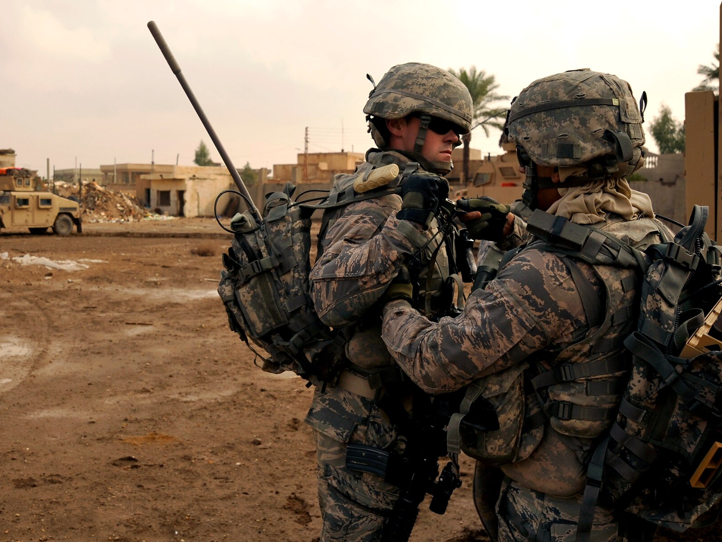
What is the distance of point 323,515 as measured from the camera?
2804 mm

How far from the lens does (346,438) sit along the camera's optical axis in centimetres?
275

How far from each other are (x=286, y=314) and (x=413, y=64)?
1.18 m

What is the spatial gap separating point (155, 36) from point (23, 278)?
11.5m

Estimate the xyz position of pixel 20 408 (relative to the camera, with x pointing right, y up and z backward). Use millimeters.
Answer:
(-3062, -1236, -6370)

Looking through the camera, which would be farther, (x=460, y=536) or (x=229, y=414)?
(x=229, y=414)

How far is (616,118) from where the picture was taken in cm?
218

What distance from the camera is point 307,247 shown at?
9.58 ft

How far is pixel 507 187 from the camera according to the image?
65.2 ft

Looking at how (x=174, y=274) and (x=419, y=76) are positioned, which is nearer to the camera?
(x=419, y=76)

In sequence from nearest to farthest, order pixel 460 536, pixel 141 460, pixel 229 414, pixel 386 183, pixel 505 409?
pixel 505 409
pixel 386 183
pixel 460 536
pixel 141 460
pixel 229 414

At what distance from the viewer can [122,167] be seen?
67.4 meters

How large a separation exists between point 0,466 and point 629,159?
4793mm

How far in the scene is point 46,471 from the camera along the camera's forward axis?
4984 millimetres

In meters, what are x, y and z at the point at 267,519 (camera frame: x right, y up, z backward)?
(-0.58, -1.54, -4.38)

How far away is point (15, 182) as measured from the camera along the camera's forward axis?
80.6 ft

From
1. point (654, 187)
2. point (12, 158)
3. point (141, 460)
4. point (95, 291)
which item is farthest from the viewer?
point (12, 158)

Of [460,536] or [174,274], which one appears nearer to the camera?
[460,536]

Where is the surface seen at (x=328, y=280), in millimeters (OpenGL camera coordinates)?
(-114, -33, -2478)

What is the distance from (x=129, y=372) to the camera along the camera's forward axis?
7549 mm

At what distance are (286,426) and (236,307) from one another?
3.23 m

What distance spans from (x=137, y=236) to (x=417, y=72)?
2381 centimetres

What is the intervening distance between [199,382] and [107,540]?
3.24 meters
